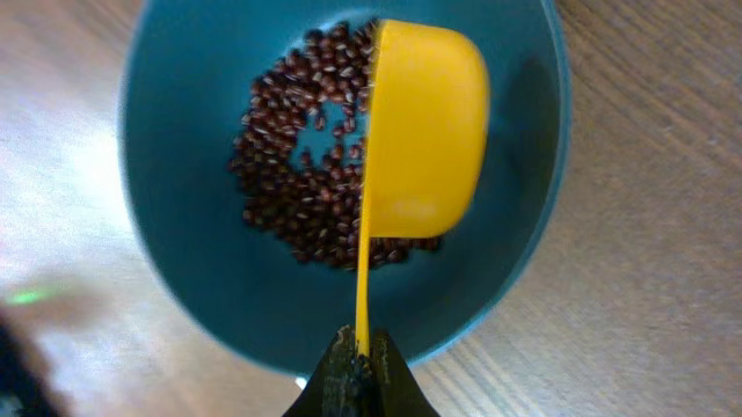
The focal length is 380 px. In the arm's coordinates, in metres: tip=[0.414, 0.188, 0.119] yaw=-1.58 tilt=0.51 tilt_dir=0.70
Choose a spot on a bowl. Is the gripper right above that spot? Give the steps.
Bowl: pixel (175, 139)
Spot straight below the gripper: (424, 283)
Gap right in the picture ~ -0.112 m
Gap up in the picture ~ 0.062 m
Picture right, in the arm's axes = (cos(yaw), sin(yaw)) = (cos(-1.58), sin(-1.58)) = (-0.009, -1.000)
Picture up, in the arm's axes = (-sin(yaw), cos(yaw)) = (1.000, -0.009)
Move = gap right * picture right + gap up * picture up = -0.112 * (-0.009, -1.000) + 0.062 * (1.000, -0.009) = (0.063, 0.111) m
New position = tip + move = (0.414, 0.188) + (0.063, 0.111) = (0.477, 0.299) m
Length of the move = sqrt(0.063**2 + 0.111**2) = 0.128 m
Lined up (within 0.02 m)? 0.128 >= 0.02, so no
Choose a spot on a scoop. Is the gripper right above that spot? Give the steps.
Scoop: pixel (423, 129)
Spot straight below the gripper: (424, 283)
Gap right in the picture ~ 0.007 m
Gap up in the picture ~ 0.058 m
Picture right, in the arm's axes = (cos(yaw), sin(yaw)) = (cos(-1.58), sin(-1.58)) = (-0.009, -1.000)
Picture up, in the arm's axes = (-sin(yaw), cos(yaw)) = (1.000, -0.009)
Move = gap right * picture right + gap up * picture up = 0.007 * (-0.009, -1.000) + 0.058 * (1.000, -0.009) = (0.058, -0.008) m
New position = tip + move = (0.414, 0.188) + (0.058, -0.008) = (0.472, 0.180) m
Length of the move = sqrt(0.058**2 + (-0.008)**2) = 0.059 m
Lined up (within 0.02 m)? 0.059 >= 0.02, so no
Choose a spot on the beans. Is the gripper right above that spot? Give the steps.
Beans: pixel (304, 191)
Spot straight below the gripper: (424, 283)
Gap right in the picture ~ -0.064 m
Gap up in the picture ~ 0.038 m
Picture right, in the arm's axes = (cos(yaw), sin(yaw)) = (cos(-1.58), sin(-1.58)) = (-0.009, -1.000)
Picture up, in the arm's axes = (-sin(yaw), cos(yaw)) = (1.000, -0.009)
Move = gap right * picture right + gap up * picture up = -0.064 * (-0.009, -1.000) + 0.038 * (1.000, -0.009) = (0.039, 0.064) m
New position = tip + move = (0.414, 0.188) + (0.039, 0.064) = (0.453, 0.252) m
Length of the move = sqrt(0.039**2 + 0.064**2) = 0.075 m
Lined up (within 0.02 m)? 0.075 >= 0.02, so no
